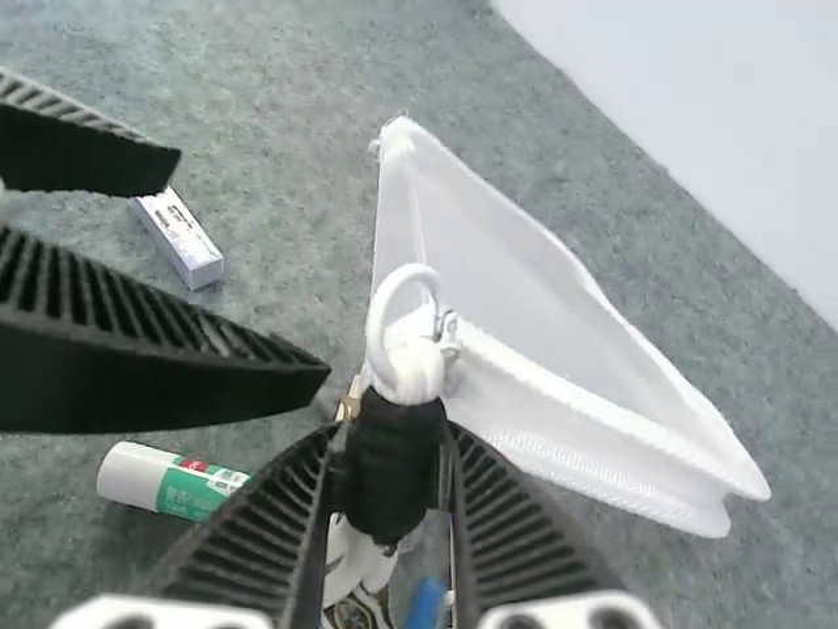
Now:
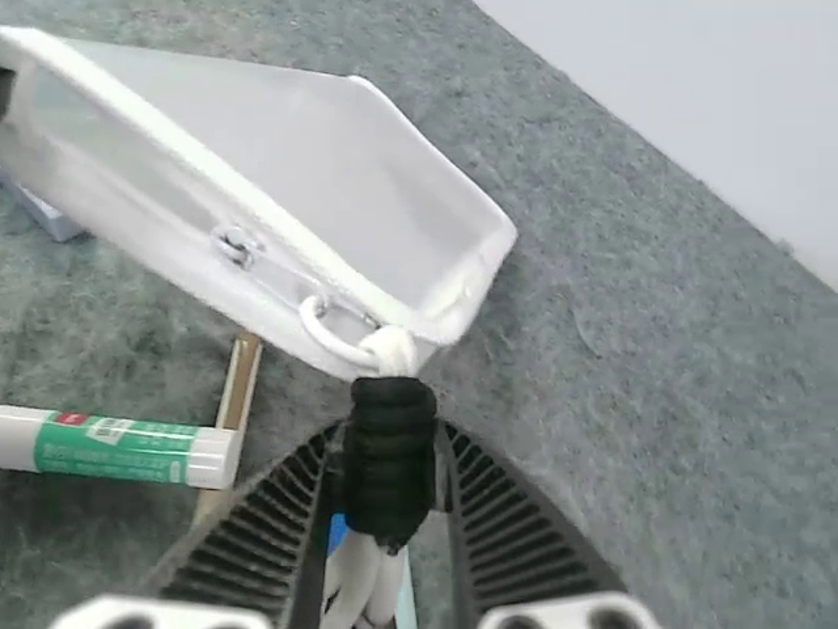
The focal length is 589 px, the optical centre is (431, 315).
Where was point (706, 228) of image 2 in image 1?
[798, 340]
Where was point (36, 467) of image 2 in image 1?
[155, 507]
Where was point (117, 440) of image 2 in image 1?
[232, 494]
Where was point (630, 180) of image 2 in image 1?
[722, 281]
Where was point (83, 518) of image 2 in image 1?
hidden
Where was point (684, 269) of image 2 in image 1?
[772, 379]
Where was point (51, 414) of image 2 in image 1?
[176, 458]
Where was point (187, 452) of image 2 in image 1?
hidden
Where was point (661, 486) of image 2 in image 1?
[738, 608]
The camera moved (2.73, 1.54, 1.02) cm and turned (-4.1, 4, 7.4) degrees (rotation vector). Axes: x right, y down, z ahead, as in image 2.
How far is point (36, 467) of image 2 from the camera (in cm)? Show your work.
In image 1: (155, 507)
Lens distortion: small
Corrected for the turn = (155, 507) rotated by (4.1, -4, -7.4) degrees = (135, 504)
Parallax in x = 135 - 36 = 99 px
Pixels from centre = 135 - 431 = -296 px
Depth = (focal length × move right - pixels from centre × move ahead) / parallax = (589 × 2.73 - (-296) × 1.02) / 99 = (1607.97 - (-301.92)) / 99 = 1909.89 / 99 = 19.3 cm
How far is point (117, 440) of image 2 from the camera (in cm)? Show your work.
In image 1: (232, 494)
Lens distortion: small
Corrected for the turn = (232, 494) rotated by (4.1, -4, -7.4) degrees = (212, 479)
Parallax in x = 212 - 117 = 95 px
Pixels from centre = 212 - 431 = -219 px
Depth = (focal length × move right - pixels from centre × move ahead) / parallax = (589 × 2.73 - (-219) × 1.02) / 95 = (1607.97 - (-223.38)) / 95 = 1831.35 / 95 = 19.3 cm
